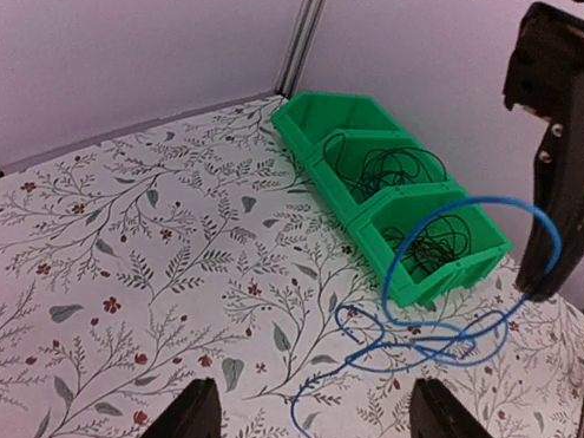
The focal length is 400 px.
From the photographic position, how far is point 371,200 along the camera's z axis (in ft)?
1.528

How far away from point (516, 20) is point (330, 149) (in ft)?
1.153

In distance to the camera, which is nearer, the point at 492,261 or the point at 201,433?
the point at 201,433

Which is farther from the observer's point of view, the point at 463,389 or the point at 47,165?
the point at 47,165

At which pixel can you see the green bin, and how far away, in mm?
(329, 102), 633 mm

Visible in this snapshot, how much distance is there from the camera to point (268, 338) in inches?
14.49

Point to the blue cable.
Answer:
(465, 202)

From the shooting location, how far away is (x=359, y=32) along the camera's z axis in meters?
0.664

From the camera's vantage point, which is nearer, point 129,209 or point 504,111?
point 129,209

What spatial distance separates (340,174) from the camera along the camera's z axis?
56.5cm

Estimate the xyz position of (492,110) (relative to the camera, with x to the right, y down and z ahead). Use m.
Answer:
(0.320, -0.171, 0.571)

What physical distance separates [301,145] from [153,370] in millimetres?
361

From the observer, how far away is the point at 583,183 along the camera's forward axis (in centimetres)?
10.9

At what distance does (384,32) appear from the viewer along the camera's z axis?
63.5 centimetres

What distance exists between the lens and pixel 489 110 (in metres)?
0.575

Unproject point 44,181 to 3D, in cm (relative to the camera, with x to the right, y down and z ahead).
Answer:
(-29.7, -4.1, 41.9)

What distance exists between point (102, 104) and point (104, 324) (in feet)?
1.057

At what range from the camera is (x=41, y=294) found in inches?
12.67

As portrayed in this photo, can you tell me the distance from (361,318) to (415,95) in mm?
418
